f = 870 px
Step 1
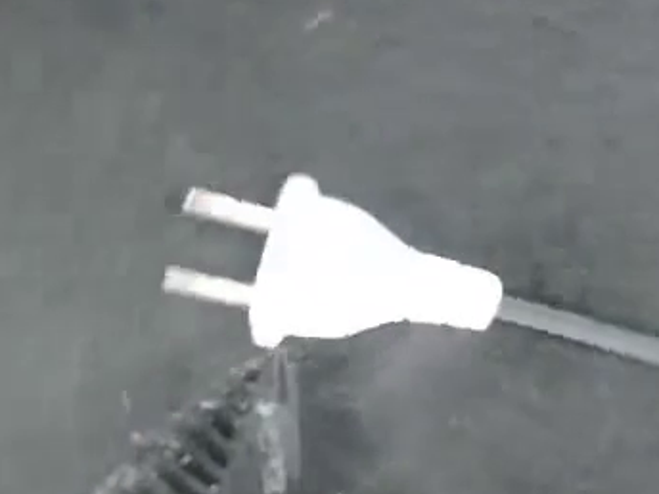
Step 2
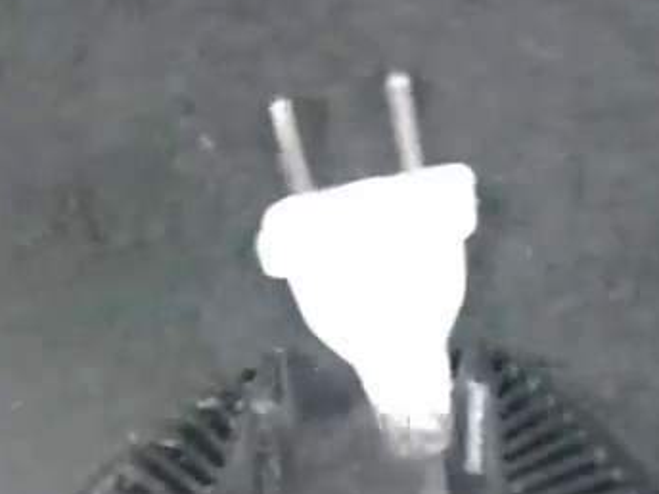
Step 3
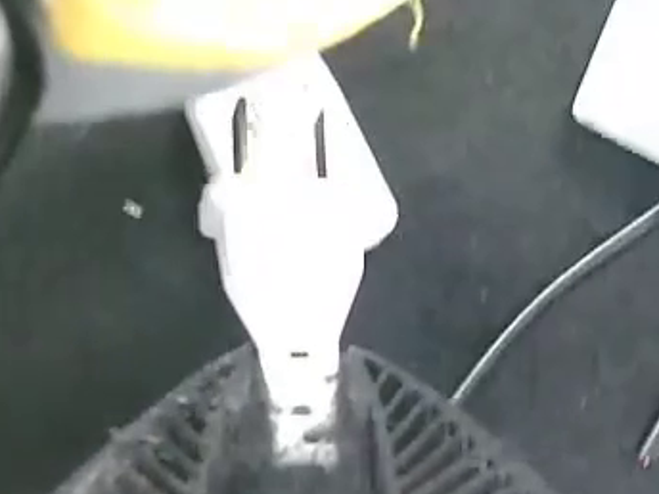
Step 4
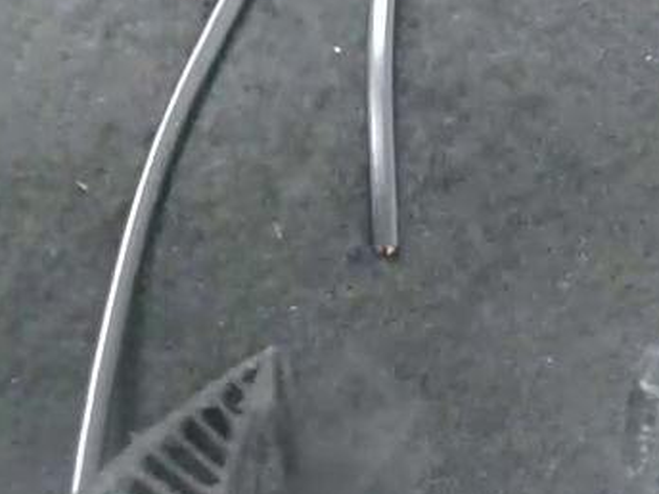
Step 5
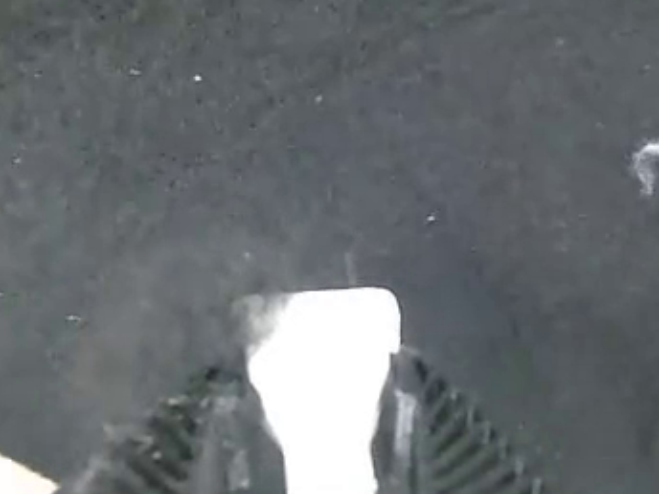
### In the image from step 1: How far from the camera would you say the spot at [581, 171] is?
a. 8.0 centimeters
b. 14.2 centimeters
b

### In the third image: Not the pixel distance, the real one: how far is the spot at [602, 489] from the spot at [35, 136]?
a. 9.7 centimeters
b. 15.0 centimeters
b

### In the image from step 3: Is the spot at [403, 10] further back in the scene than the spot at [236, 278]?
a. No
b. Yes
b

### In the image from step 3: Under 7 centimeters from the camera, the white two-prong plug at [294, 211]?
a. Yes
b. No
b

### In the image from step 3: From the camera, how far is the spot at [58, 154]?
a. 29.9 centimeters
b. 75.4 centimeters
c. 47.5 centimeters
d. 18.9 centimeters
d

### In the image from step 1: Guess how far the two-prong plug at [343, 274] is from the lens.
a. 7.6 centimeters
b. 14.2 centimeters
b

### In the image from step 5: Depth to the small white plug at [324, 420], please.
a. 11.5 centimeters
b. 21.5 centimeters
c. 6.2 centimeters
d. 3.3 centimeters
a

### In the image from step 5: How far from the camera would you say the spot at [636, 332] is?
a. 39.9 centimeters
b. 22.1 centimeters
b

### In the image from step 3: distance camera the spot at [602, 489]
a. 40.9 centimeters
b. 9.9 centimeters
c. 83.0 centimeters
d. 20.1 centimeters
d

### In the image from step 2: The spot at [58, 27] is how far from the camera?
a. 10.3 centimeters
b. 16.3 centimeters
a

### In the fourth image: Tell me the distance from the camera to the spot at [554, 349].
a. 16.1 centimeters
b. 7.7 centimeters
a

